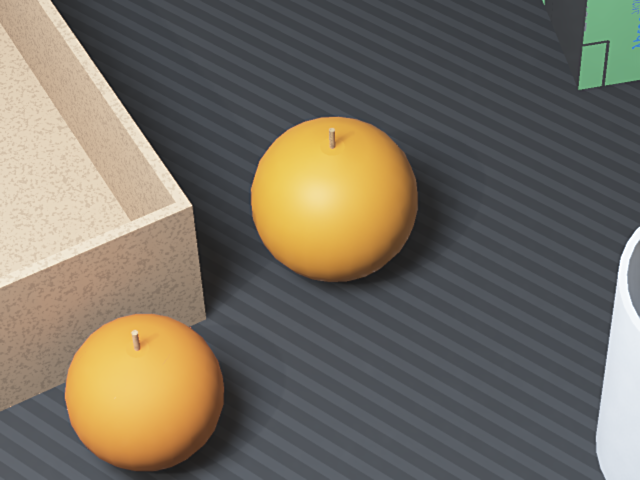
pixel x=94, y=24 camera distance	96.7 centimeters.
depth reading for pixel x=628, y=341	71.2 centimeters.
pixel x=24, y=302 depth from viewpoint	77.5 centimeters.
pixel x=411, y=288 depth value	85.2 centimeters.
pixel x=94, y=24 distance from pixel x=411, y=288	23.1 centimeters.
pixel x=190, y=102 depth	93.0 centimeters.
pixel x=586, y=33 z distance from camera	89.8 centimeters.
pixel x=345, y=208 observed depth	80.7 centimeters.
